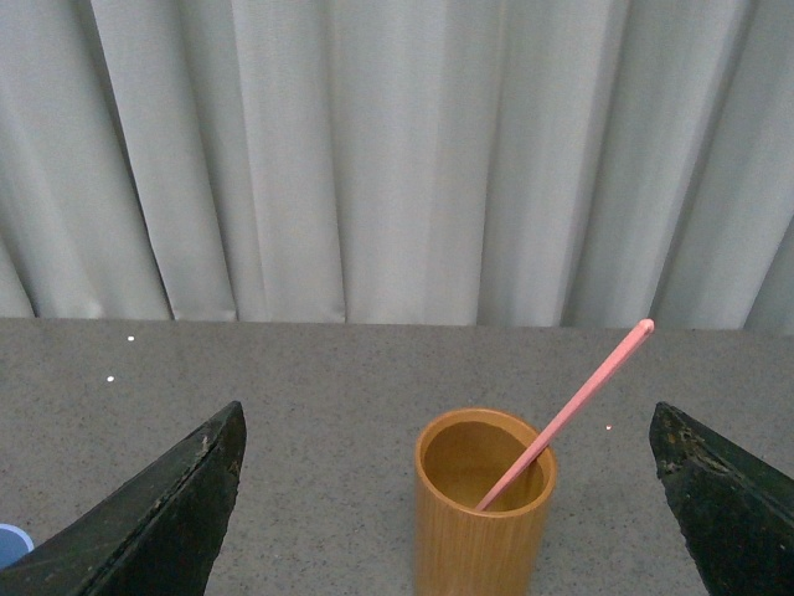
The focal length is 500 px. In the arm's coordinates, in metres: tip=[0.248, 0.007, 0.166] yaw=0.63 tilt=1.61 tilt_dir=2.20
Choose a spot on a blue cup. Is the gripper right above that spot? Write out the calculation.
Blue cup: at (20, 539)
Where the gripper would land: below the picture
Offset right in the picture ≈ -0.238 m
Offset up in the picture ≈ 0.113 m
Picture right, in the arm's axes = (cos(yaw), sin(yaw)) = (cos(0.63), sin(0.63)) = (0.808, 0.589)
Picture up, in the arm's axes = (-sin(yaw), cos(yaw)) = (-0.589, 0.808)
Move = offset right × picture right + offset up × picture up = -0.238 × (0.808, 0.589) + 0.113 × (-0.589, 0.808) = (-0.259, -0.049) m
New position = tip + move = (0.248, 0.007) + (-0.259, -0.049) = (-0.011, -0.042) m
Distance to move = √((-0.259)² + (-0.049)²) = 0.264 m
Lined up (within 0.02 m)? 0.264 ≥ 0.02, so no
